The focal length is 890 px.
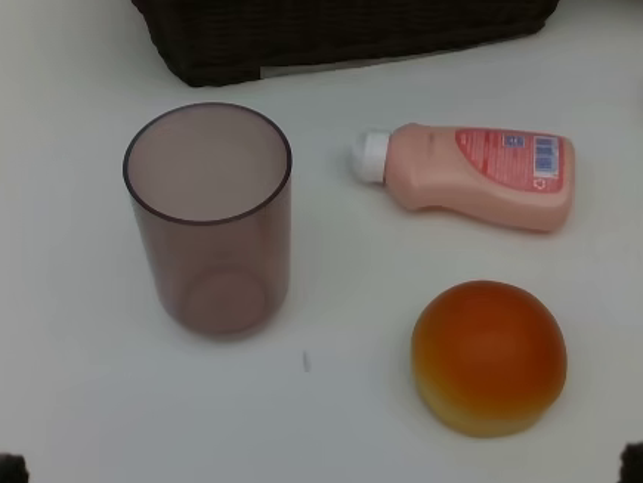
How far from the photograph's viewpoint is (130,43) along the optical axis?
0.554 metres

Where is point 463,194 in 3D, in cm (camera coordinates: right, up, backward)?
(7.2, 2.4, -45.8)

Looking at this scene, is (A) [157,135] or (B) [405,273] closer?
(A) [157,135]

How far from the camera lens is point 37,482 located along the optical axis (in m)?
0.382

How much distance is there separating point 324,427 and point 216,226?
0.115m

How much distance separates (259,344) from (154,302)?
0.058m

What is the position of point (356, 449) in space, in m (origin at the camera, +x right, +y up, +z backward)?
(0.016, -0.092, -0.395)

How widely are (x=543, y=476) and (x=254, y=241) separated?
162 mm

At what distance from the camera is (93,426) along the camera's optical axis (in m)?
0.398

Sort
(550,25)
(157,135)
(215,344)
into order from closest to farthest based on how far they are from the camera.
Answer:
(157,135) → (215,344) → (550,25)

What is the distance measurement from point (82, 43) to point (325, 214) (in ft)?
0.655

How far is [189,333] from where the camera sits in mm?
429

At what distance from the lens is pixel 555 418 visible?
1.335 feet

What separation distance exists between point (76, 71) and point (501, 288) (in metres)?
0.292

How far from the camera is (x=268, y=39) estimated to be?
0.507m

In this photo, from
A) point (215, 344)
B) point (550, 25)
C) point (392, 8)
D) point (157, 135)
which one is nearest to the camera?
point (157, 135)

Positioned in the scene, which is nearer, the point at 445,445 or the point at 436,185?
the point at 445,445

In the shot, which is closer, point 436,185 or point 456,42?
point 436,185

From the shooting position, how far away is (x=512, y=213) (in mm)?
456

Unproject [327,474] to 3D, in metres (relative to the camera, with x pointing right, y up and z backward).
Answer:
(0.003, -0.101, -0.387)

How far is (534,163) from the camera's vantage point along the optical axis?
45.3 cm

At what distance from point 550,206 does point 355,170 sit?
103mm

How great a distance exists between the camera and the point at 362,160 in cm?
47.4
